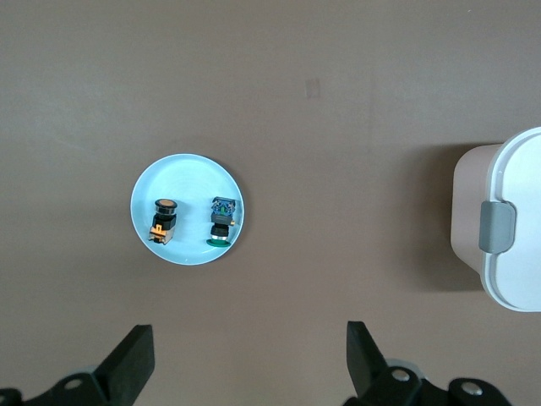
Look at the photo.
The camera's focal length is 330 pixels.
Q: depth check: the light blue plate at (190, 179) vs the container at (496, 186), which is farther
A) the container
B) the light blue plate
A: B
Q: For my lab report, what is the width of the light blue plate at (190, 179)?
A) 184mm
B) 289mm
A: A
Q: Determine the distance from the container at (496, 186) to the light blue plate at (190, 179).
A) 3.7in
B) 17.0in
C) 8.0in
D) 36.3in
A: B
